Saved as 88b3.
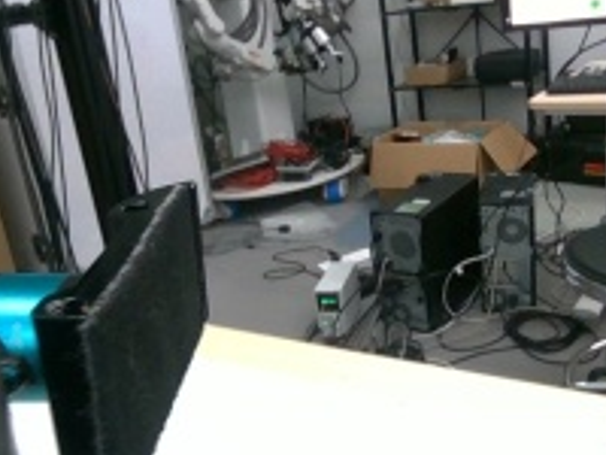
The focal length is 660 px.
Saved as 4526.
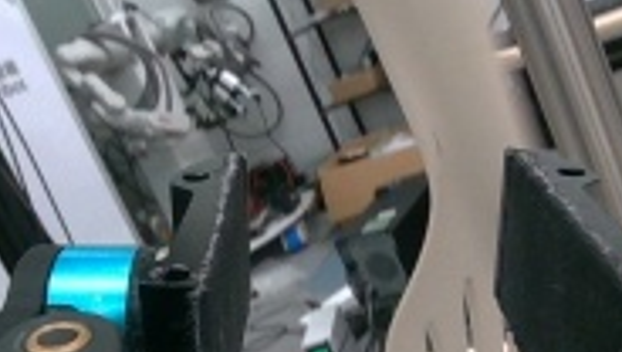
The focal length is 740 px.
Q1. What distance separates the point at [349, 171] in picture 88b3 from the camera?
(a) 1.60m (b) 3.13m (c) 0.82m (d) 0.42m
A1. b

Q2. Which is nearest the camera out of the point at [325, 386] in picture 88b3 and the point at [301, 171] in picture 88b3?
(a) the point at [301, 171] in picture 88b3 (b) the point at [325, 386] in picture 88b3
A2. b

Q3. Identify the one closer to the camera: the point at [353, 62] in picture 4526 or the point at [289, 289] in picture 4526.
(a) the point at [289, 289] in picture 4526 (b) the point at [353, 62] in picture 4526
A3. a

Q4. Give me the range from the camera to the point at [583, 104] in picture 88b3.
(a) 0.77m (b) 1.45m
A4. b

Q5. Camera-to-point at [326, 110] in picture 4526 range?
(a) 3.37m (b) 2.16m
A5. a

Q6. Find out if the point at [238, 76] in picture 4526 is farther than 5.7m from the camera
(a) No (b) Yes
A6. a

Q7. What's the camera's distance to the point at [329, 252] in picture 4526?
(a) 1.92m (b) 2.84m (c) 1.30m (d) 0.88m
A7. b

